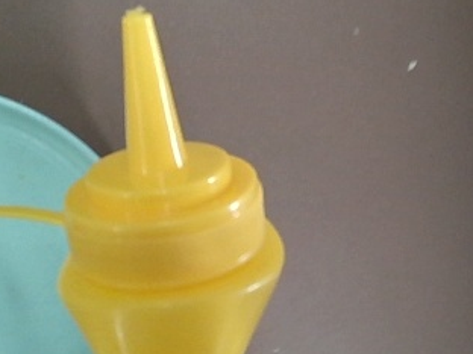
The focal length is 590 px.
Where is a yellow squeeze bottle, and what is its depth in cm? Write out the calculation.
Location: (172, 270)
Edges: (70, 254), (262, 312)
Size in the image = sqrt((262 - 70)^2 + (312 - 254)^2) = 201 px
True size: about 4.3 cm
Distance = focal length * true size / size in the image = 590 * 4.3 / 201 = 12.6 cm
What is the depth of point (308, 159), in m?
0.311
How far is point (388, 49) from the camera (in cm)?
30.1
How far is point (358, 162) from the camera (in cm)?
31.6
